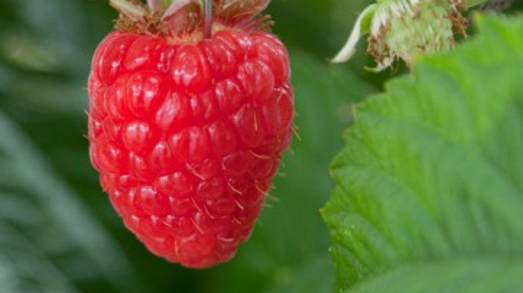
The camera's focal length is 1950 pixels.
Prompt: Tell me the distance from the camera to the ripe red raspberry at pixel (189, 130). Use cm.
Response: 20.6 cm

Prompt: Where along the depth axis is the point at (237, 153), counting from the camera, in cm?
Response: 20.7 cm

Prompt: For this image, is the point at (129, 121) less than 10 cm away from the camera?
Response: no

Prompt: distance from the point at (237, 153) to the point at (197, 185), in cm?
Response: 0.5 cm

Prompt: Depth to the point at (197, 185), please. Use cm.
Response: 20.7 cm

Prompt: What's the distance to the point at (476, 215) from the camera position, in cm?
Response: 18.8 cm

